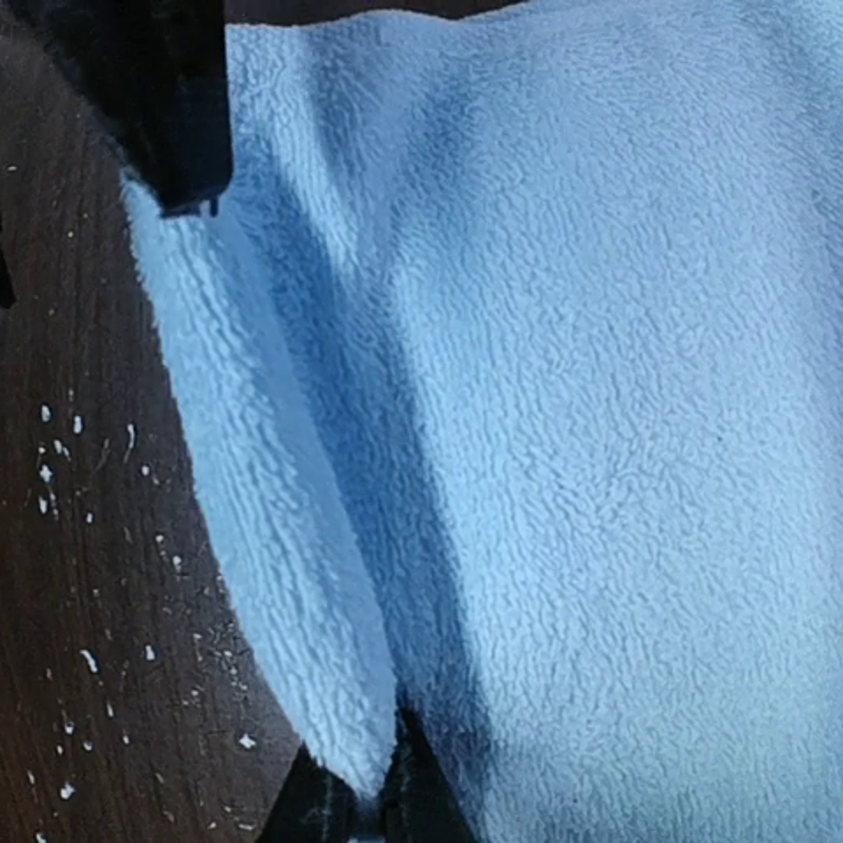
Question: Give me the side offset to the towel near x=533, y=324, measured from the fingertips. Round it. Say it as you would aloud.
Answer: One inch to the right.

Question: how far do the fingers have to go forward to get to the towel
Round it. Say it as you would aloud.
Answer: One inch.

